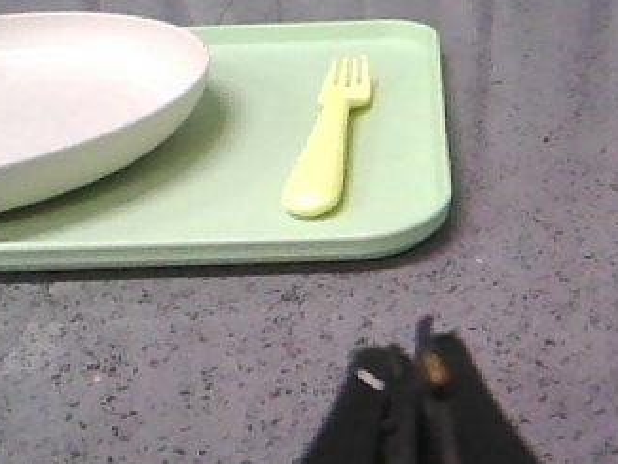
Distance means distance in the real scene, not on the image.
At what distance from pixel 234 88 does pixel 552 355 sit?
0.913 ft

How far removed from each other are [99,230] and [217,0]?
1.186 ft

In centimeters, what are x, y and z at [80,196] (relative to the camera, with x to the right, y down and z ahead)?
(-9.3, -1.5, 39.2)

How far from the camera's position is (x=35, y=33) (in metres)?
0.54

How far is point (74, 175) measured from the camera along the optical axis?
0.37 metres

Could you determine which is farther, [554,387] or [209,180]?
[209,180]

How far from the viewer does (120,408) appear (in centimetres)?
26.9

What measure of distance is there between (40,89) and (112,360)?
26.9 cm

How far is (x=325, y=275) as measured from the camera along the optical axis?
32.1 centimetres

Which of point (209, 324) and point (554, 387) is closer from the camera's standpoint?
point (554, 387)

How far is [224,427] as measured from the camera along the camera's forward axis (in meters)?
0.26

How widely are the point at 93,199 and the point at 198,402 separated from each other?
0.14 m

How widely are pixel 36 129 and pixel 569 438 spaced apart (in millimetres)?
314

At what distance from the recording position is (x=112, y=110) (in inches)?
18.81

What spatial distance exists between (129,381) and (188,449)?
3.7 centimetres

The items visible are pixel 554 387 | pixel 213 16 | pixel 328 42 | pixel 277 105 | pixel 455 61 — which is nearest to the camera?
pixel 554 387

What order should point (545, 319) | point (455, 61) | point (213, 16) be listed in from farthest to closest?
point (213, 16) → point (455, 61) → point (545, 319)

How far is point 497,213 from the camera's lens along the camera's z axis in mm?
350

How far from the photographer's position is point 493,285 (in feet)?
1.00

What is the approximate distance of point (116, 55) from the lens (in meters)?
0.53

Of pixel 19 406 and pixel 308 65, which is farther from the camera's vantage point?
pixel 308 65

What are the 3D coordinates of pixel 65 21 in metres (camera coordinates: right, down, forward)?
(-0.138, -0.120, 0.540)

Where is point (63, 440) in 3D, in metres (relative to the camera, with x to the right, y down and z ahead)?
(-0.064, 0.055, 0.260)
